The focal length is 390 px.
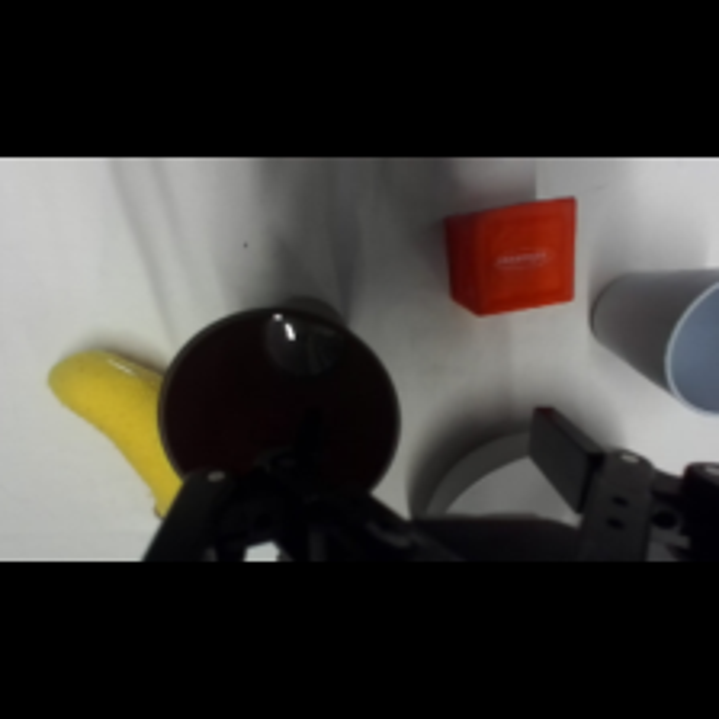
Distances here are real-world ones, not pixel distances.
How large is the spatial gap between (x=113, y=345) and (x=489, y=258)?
0.255 metres

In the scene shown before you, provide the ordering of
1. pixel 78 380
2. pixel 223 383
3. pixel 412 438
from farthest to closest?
1. pixel 412 438
2. pixel 78 380
3. pixel 223 383

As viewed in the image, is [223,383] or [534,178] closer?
[223,383]

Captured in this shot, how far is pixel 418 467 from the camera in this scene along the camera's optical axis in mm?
312

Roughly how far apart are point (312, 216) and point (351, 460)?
6.28 inches

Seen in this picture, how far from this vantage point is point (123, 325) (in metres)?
0.269

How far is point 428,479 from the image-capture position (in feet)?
1.036

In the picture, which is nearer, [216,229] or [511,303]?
[511,303]

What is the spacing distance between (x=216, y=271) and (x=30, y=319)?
133 millimetres

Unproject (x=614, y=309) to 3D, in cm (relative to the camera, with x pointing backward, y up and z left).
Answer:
(-25.3, 3.6, -16.5)

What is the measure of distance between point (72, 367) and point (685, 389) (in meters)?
0.372

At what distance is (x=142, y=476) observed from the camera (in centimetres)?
26.0

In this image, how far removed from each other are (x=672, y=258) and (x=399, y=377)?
0.205 metres

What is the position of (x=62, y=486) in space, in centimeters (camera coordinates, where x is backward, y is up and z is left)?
(-30.6, -9.7, 23.5)

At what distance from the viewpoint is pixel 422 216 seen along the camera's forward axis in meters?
0.254

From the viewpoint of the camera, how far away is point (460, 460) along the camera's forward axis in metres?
0.312

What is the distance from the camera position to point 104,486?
308mm

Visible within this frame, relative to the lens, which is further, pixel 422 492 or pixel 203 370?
pixel 422 492

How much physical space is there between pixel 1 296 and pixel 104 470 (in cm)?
14.1

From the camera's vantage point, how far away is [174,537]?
8.0 centimetres

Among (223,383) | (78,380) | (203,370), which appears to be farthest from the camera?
(78,380)

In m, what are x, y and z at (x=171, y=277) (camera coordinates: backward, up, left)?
(-0.260, 0.058, 0.127)

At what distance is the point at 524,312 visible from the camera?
27.6 cm
